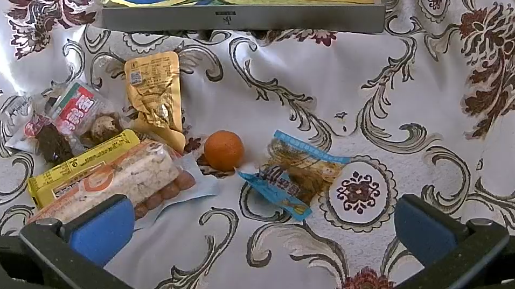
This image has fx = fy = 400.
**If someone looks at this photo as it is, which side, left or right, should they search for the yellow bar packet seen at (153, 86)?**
left

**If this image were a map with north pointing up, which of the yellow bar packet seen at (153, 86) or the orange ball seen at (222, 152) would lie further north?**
the yellow bar packet

